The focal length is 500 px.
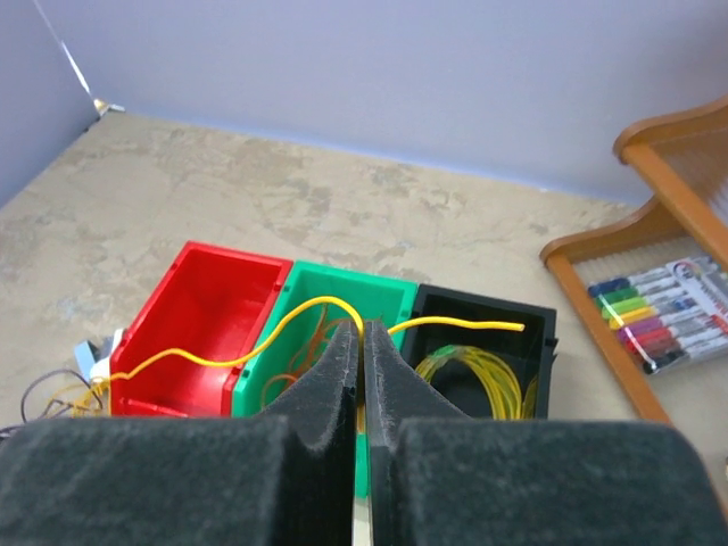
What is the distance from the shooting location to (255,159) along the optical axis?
2.307 feet

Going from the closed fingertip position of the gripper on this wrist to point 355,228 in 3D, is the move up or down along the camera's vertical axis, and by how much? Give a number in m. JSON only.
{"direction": "up", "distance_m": 0.072}

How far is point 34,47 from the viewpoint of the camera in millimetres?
731

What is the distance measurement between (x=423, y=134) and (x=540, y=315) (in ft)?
1.042

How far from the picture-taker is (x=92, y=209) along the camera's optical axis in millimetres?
667

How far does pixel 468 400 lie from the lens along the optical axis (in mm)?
455

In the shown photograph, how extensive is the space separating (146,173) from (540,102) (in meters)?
0.533

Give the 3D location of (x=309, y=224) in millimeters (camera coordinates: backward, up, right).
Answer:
(-615, 60, -67)

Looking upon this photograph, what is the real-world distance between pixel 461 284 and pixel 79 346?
406 mm

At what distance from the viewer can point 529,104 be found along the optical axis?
21.66 inches

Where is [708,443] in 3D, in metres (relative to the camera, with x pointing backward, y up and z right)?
(-0.404, -0.142, 0.287)

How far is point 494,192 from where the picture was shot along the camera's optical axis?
0.623 metres

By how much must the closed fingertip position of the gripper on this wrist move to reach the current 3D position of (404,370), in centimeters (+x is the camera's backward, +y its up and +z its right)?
(4.7, -0.2, 0.9)

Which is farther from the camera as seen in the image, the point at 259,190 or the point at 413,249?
the point at 259,190

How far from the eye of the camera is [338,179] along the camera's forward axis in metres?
0.663

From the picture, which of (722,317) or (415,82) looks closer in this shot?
(722,317)

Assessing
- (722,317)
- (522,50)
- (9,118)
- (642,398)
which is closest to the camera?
(642,398)

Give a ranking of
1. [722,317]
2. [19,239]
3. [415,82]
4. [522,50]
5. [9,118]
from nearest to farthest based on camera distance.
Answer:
[722,317]
[522,50]
[415,82]
[19,239]
[9,118]

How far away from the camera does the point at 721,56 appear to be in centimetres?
44.5

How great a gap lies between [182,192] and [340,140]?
22.8 centimetres

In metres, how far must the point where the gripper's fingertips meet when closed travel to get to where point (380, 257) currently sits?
0.426

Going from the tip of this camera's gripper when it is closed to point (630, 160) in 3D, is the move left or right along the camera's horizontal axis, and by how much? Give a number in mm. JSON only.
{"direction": "right", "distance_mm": 226}

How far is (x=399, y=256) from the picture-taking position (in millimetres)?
571

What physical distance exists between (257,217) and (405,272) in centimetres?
20.8

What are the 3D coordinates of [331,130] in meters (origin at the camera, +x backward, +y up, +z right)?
(-0.690, 0.198, -0.045)

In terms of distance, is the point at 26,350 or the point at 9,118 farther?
the point at 9,118

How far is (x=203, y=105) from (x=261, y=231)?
0.882ft
